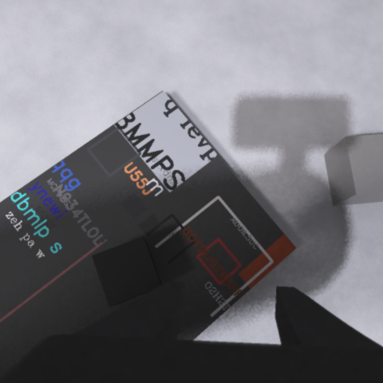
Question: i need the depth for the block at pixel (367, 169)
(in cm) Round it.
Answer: 26

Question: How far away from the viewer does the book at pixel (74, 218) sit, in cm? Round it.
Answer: 27

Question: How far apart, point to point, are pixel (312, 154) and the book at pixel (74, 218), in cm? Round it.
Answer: 18

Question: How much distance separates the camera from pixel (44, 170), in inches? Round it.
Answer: 12

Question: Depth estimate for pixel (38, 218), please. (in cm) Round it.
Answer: 27

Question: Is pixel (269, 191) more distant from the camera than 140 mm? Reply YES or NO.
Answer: YES

